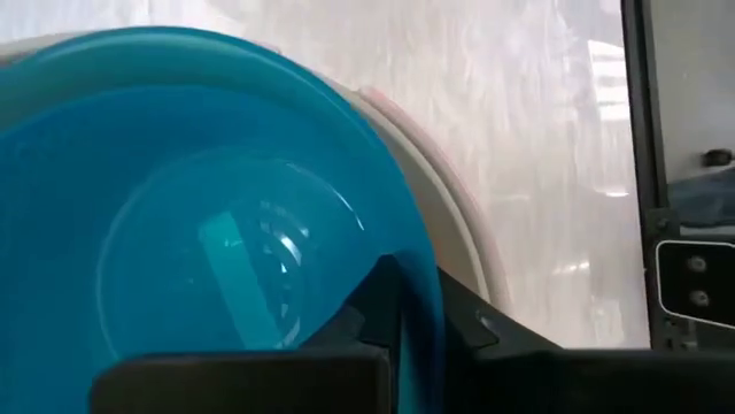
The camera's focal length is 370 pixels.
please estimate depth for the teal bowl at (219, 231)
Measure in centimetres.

11.7 centimetres

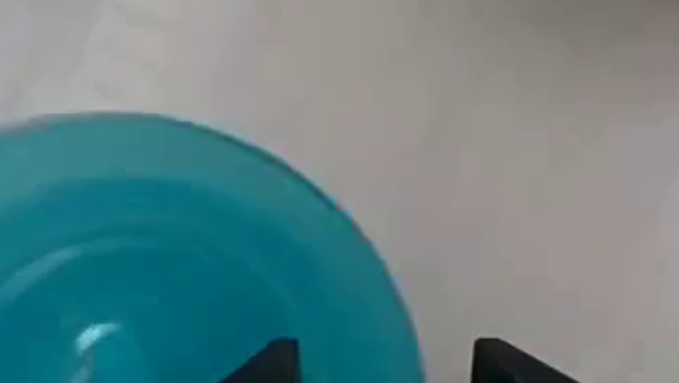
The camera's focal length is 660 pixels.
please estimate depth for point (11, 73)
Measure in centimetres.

16.4 centimetres

